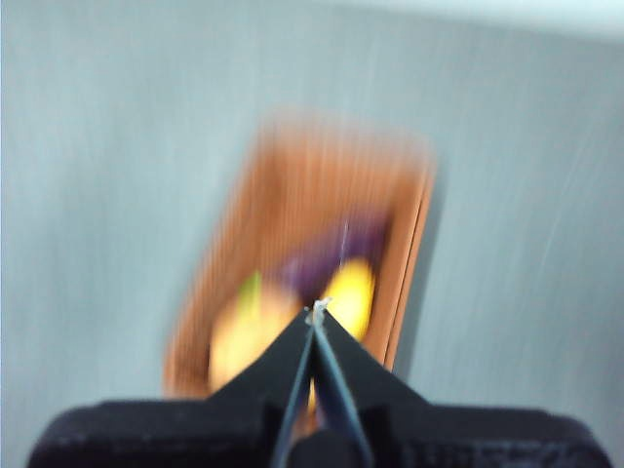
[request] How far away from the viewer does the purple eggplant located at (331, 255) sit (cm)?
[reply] Roughly 43.8 cm from the viewpoint.
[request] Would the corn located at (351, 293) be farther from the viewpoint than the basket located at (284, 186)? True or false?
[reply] false
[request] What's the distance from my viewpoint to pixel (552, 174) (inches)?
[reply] Roughly 20.5 in from the viewpoint.
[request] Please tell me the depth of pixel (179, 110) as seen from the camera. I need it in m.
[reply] Depth: 0.587 m.
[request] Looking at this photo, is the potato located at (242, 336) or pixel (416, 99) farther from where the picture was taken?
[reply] The farther one is pixel (416, 99).
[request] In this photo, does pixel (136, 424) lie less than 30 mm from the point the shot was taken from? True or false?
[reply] false
